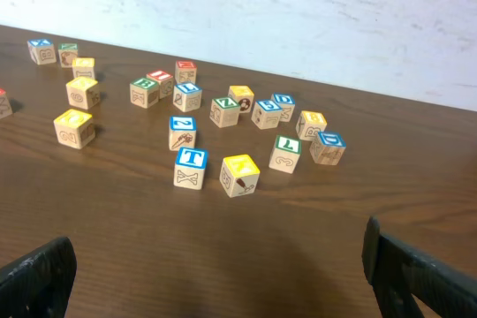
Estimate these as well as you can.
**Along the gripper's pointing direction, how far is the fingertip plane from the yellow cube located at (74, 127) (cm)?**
21.6

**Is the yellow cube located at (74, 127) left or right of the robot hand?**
left

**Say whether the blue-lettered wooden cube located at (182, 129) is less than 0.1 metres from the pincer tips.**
no

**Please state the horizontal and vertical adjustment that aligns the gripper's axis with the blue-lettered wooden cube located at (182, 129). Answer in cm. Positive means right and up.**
(-4.0, -3.5)

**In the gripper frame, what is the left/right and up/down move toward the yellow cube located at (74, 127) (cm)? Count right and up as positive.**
(-15.2, -2.6)

